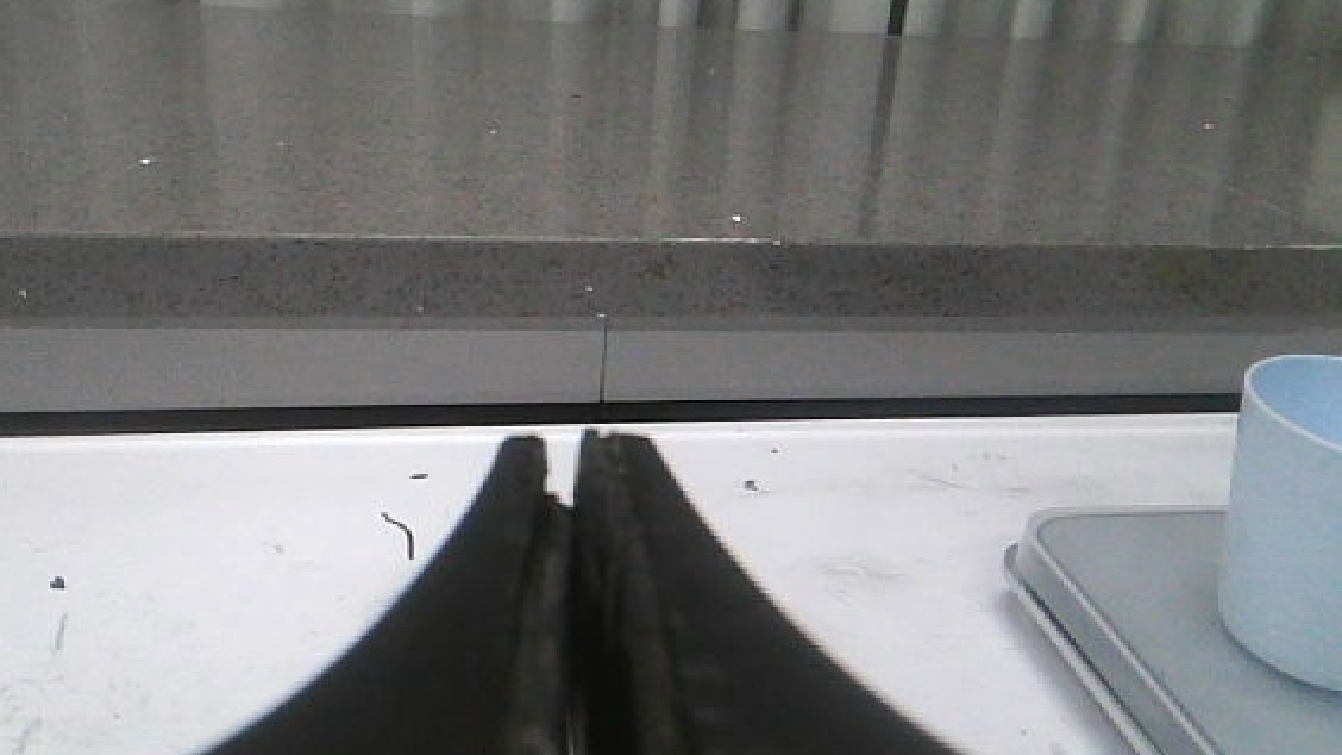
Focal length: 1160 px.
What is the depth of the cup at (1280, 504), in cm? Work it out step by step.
Actual span ≈ 9.5 cm
Endpoints: (1280, 358), (1280, 670)
Span in the image = 670 - 358 = 312 px
Depth = focal length * actual span / span in the image = 1160 * 9.5 / 312 = 35.3 cm
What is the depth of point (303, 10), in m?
1.084
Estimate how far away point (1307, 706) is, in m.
0.346
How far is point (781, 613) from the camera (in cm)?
8.2
